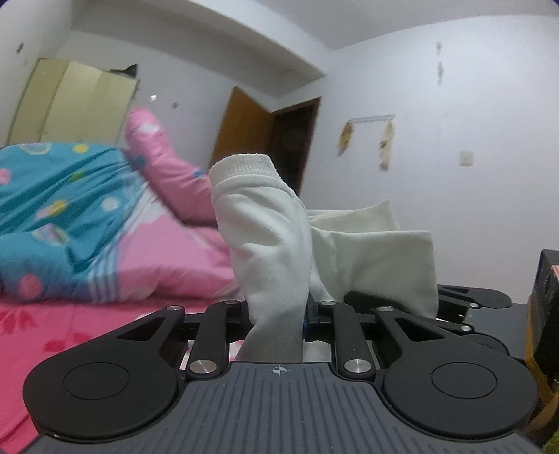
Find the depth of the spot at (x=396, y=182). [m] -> 1.604
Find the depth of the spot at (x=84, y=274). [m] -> 0.459
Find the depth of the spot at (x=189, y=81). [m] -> 2.325
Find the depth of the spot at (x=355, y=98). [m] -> 1.943
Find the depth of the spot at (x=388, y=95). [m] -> 1.666
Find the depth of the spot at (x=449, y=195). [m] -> 1.289
